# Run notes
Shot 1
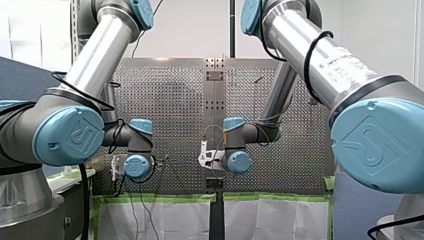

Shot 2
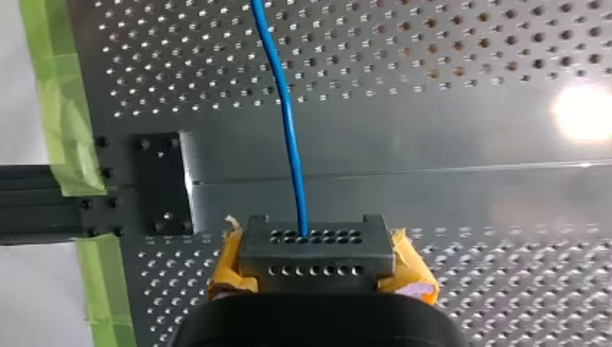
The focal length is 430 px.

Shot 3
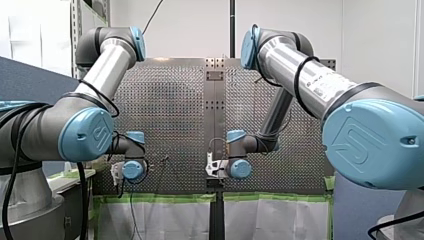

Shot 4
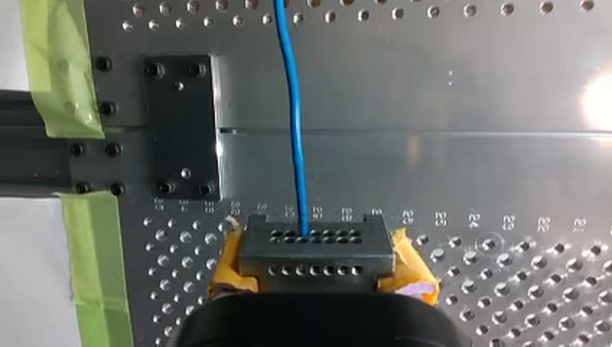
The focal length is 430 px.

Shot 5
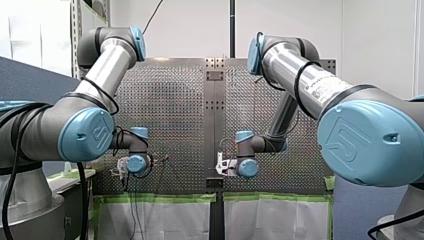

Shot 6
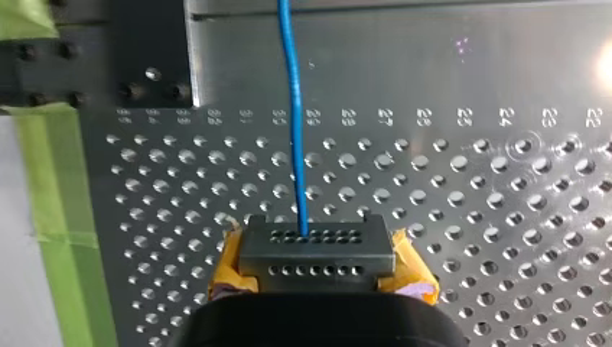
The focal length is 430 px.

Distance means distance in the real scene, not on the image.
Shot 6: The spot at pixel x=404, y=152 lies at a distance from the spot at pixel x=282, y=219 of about 8 centimetres.
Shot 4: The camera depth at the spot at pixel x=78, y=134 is 32 centimetres.
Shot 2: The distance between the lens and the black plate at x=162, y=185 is 42 centimetres.
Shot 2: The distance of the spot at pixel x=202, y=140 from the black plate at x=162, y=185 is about 6 centimetres.
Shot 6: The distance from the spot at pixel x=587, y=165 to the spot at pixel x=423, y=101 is 9 centimetres.
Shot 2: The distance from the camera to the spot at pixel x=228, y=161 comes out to 40 centimetres.
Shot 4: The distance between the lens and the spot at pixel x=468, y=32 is 25 centimetres.
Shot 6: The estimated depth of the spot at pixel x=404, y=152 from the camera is 24 centimetres.
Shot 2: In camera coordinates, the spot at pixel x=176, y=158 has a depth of 41 centimetres.
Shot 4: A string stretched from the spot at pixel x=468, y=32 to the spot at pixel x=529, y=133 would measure 7 centimetres.
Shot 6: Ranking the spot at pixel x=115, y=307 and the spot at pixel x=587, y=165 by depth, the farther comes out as the spot at pixel x=115, y=307.
